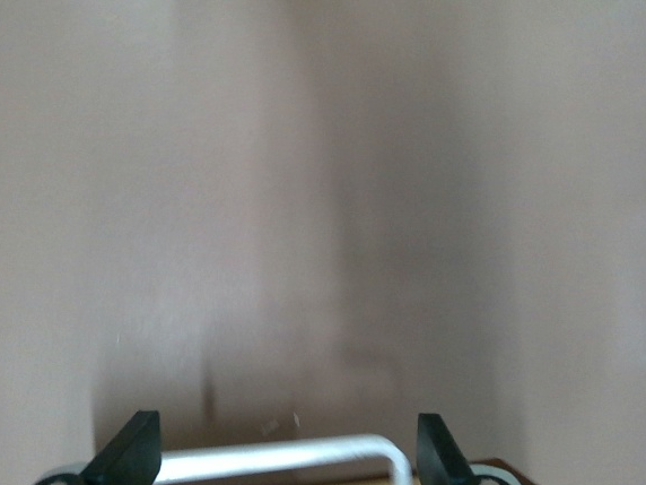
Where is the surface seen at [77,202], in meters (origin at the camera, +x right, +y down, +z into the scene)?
(-0.209, -0.033, 0.368)

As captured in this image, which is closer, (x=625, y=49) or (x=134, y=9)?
(x=134, y=9)

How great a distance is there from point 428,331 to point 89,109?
358 mm

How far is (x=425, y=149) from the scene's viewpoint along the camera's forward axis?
1.358 feet

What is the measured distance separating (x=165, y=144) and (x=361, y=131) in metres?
0.18

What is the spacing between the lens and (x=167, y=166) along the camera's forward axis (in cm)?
38.1

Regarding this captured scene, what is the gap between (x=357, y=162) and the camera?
1.327 feet

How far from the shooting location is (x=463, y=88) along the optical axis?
1.389 ft

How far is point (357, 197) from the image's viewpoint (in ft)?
1.32

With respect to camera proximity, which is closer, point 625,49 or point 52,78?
point 52,78

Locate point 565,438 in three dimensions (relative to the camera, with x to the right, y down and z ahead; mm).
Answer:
(232, 187, 411)

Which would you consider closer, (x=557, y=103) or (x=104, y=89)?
(x=104, y=89)

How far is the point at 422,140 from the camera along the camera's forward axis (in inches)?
16.31

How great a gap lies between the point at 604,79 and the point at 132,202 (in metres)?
0.47

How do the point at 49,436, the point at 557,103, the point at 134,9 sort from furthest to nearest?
the point at 557,103 > the point at 134,9 > the point at 49,436

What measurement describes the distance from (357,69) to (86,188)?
26.3cm

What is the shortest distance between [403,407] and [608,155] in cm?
32.0

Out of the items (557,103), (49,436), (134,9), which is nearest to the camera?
(49,436)

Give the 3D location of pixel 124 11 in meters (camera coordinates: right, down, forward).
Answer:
(-0.173, -0.201, 0.385)

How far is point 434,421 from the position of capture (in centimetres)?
13.7

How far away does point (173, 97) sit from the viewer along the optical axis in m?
0.39

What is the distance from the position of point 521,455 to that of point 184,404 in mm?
314

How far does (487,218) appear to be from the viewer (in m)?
0.42
